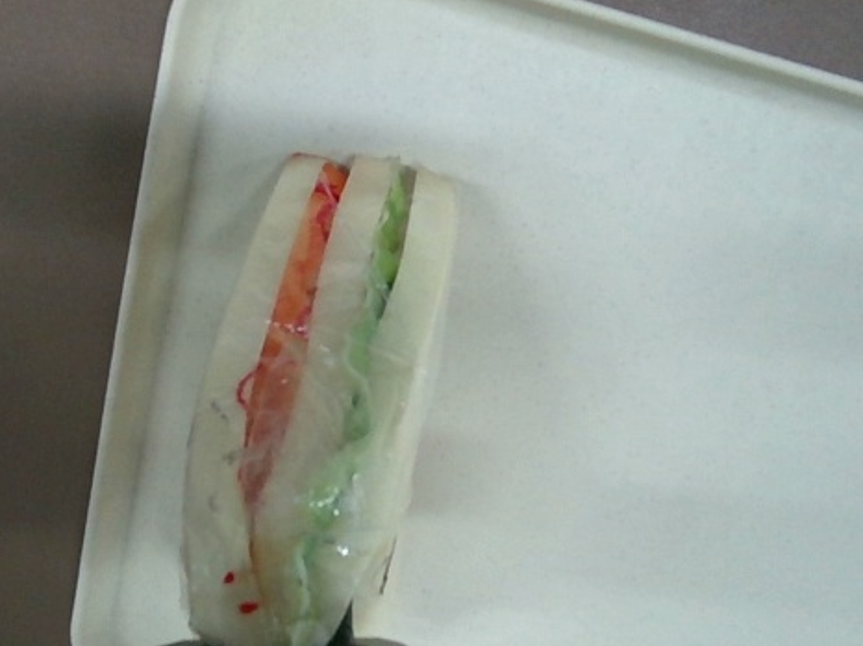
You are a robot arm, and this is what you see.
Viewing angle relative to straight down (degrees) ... 16°
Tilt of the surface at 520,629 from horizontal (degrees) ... 1°
